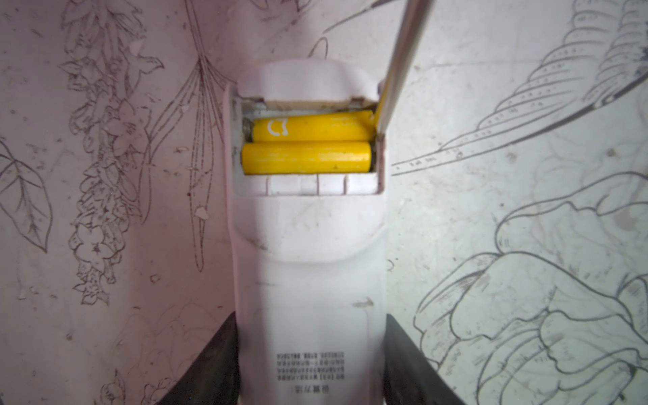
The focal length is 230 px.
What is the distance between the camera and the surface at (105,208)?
around 10.2 cm
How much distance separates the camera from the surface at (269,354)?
around 8.0 cm
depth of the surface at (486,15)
around 8.3 cm
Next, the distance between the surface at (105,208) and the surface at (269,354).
around 9.4 cm
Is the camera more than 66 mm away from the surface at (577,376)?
yes
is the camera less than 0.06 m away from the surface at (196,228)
no
